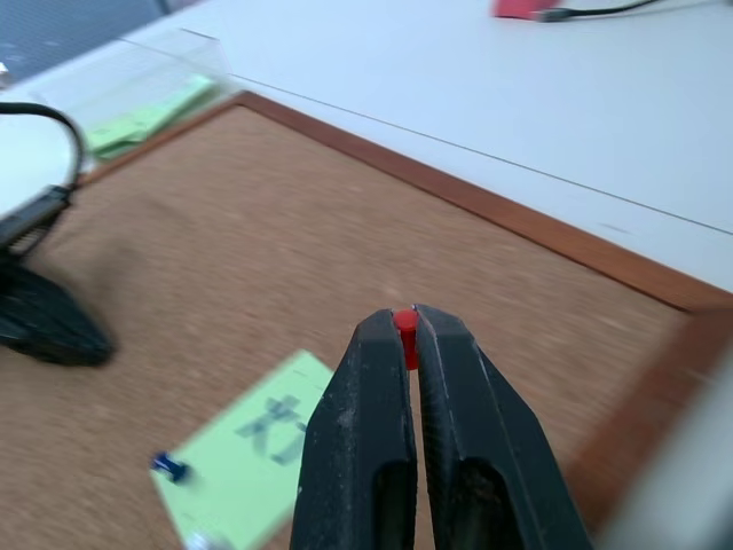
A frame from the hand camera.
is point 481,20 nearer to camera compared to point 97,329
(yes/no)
no
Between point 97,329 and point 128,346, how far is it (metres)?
0.016
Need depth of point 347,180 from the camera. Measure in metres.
0.272
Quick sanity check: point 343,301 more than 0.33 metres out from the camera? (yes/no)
no
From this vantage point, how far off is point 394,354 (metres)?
0.076
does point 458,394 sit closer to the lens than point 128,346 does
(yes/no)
yes
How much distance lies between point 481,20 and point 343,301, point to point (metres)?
0.393
